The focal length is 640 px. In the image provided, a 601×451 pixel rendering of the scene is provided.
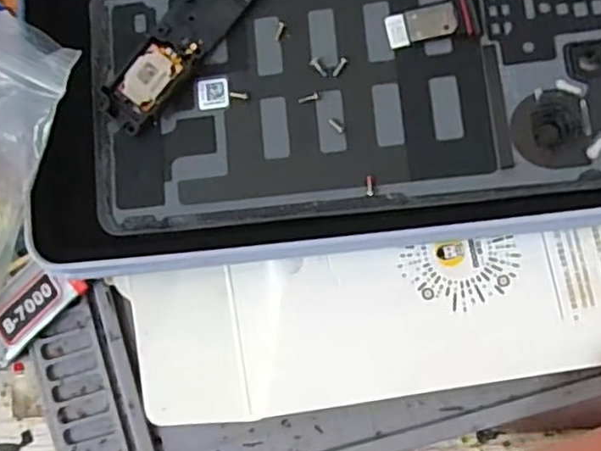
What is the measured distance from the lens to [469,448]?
182mm

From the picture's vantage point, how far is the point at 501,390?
0.178 metres

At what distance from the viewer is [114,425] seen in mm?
187

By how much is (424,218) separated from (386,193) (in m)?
0.012

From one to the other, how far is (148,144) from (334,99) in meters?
0.052

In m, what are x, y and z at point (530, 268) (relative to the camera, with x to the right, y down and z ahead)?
(0.060, 0.011, 0.172)

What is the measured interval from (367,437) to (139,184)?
94 millimetres

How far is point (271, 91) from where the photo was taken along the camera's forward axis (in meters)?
0.175

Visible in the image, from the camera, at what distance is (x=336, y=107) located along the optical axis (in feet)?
0.567

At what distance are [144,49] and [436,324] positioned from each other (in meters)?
0.109

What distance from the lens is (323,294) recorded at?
17.6cm

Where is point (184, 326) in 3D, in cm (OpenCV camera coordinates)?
(-3.3, 2.8, 17.7)

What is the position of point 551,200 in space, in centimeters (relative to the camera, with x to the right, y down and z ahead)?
(6.3, -0.6, 16.5)

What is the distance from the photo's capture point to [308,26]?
17.7cm

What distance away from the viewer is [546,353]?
17.0cm

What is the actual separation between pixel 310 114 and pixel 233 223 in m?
0.036

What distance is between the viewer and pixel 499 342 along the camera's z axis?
6.75 inches

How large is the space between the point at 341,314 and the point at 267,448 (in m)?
0.045
